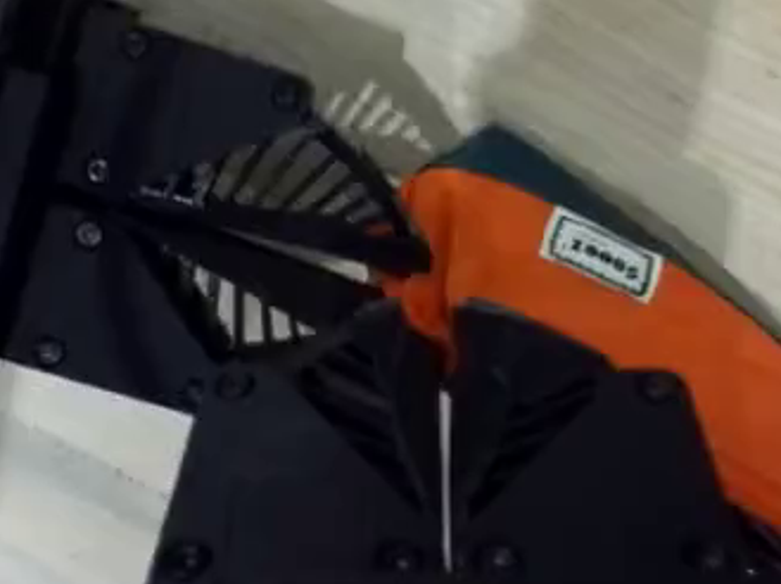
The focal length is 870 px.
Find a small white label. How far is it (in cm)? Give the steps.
Location: (580, 245)
Edges: (548, 230), (655, 280)
Span in pixels = √((655 - 548)² + (280 - 230)²) = 118 px
True span ≈ 3.7 cm
Depth = focal length × true span / span in pixels = 870 × 3.7 / 118 = 27.3 cm
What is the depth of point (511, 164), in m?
0.285
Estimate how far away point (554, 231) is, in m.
0.260
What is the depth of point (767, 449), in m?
0.254
